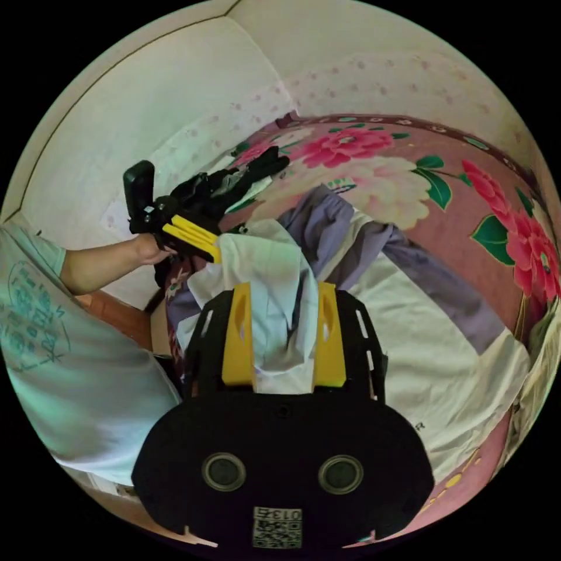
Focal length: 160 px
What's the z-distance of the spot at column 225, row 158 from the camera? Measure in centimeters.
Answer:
Approx. 133.8 cm.
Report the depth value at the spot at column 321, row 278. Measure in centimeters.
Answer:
Approx. 30.2 cm.
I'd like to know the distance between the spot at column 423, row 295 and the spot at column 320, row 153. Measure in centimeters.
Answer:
Approx. 80.4 cm.
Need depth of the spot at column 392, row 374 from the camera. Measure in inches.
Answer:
Approx. 7.1 in.
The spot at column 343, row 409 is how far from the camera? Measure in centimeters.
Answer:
Approx. 4.4 cm.
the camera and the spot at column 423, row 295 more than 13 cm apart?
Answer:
Yes.
